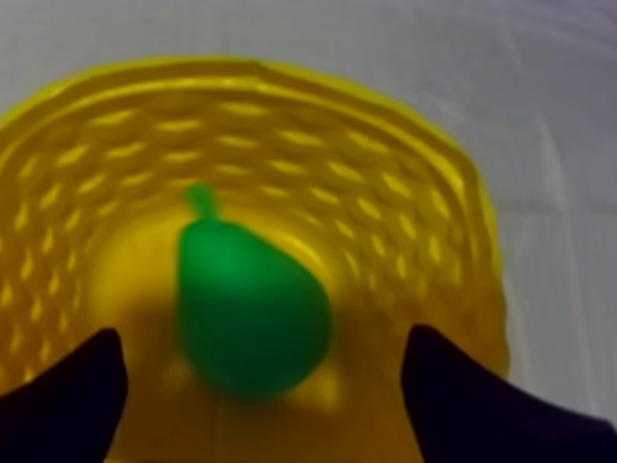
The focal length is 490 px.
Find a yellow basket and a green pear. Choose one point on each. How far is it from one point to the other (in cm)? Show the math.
Yellow basket: at (224, 77), depth: about 16.3 cm
Green pear: at (249, 311), depth: about 22.4 cm
Offset in the image plane: about 9.1 cm
Depth offset = 22.4 - 16.3 = 6.1 cm
Distance = sqrt(offset in the image plane^2 + depth offset^2) = sqrt(9.1^2 + 6.1^2) = 11.0 cm
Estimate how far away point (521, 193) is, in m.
0.285
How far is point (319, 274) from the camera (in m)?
0.243
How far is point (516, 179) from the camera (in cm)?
28.8
